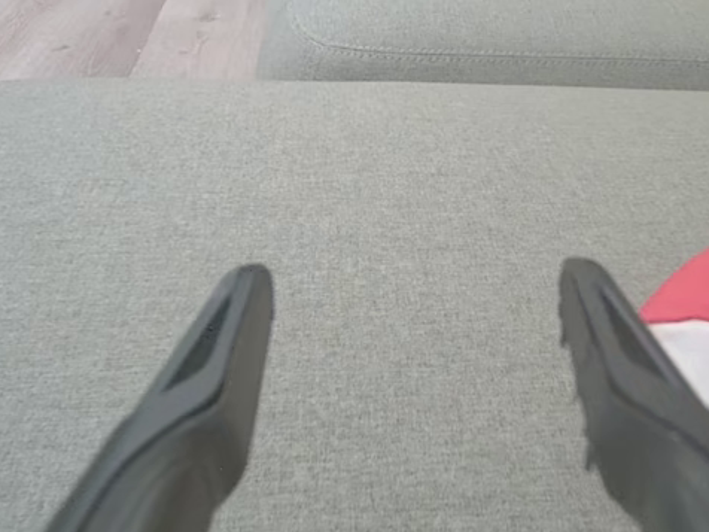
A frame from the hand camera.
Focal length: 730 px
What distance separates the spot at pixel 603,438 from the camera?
0.083 meters.

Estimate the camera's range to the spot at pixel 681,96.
0.472 meters.

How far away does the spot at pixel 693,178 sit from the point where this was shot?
0.367 meters.

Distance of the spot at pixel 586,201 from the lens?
0.346 meters.

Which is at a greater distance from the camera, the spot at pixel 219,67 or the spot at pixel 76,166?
The spot at pixel 219,67.

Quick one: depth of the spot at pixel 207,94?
0.457 meters.

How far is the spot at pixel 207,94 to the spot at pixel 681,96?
0.314 meters.

